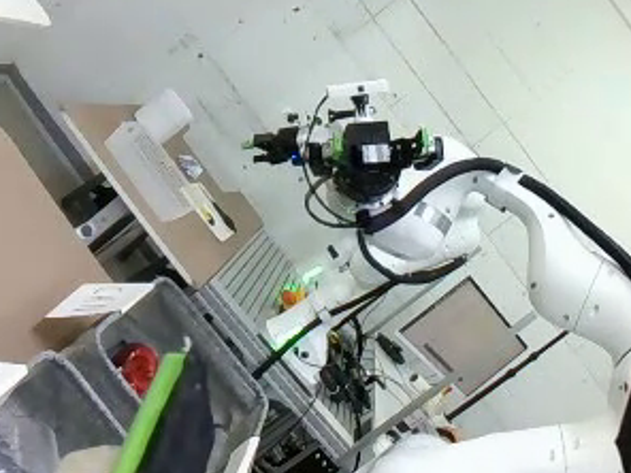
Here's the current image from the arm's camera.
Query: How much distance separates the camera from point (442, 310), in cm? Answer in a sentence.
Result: Along the camera's viewing axis, point (442, 310) is 253cm out.
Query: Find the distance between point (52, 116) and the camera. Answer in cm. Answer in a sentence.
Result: From where the picture was taken, point (52, 116) is about 362cm away.
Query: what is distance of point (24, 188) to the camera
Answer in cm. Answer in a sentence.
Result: The distance between the lens and point (24, 188) is 103cm.
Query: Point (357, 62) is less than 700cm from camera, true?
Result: yes
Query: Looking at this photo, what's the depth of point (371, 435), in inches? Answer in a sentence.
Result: Along the camera's viewing axis, point (371, 435) is 80in out.
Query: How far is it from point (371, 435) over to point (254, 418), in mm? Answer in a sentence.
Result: Point (254, 418) lies at a distance from point (371, 435) of about 1116mm.
